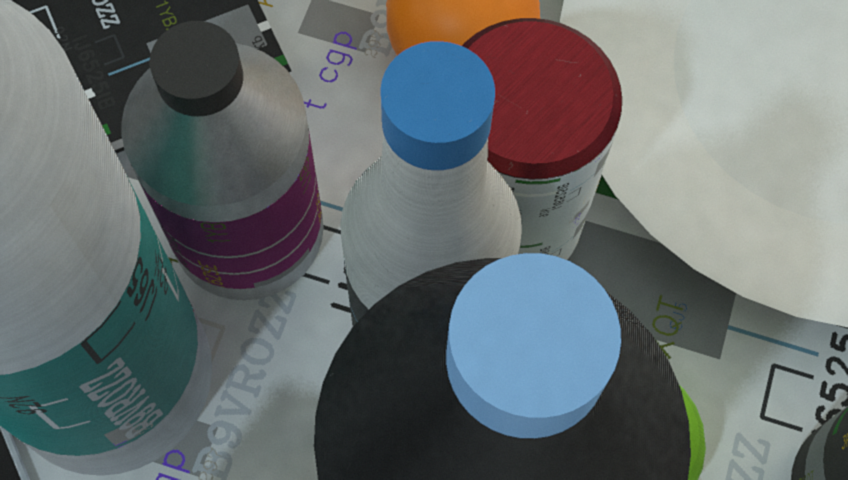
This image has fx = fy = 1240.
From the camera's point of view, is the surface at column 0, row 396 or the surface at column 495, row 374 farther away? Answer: The surface at column 0, row 396
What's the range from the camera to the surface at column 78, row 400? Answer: 16.3 inches
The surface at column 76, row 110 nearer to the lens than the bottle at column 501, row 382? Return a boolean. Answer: False
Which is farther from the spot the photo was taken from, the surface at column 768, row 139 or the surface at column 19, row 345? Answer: The surface at column 768, row 139
